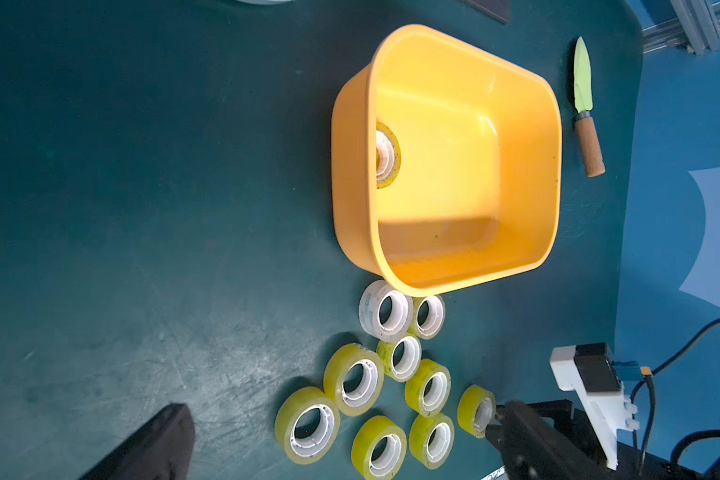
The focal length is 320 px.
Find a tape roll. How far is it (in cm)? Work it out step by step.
Position in the image: (304, 449)
Opposite edges: (282, 404), (330, 446)
Span in the image = √((330 − 282)² + (446 − 404)²) = 64 px
Physical span ≈ 4.7 cm
Distance = focal length × physical span / span in the image = 320 × 4.7 / 64 = 23.5 cm
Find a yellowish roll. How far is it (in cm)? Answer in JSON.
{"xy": [354, 400], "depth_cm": 24.7}
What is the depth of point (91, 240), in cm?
16.2
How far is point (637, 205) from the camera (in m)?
0.629
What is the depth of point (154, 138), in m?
0.174
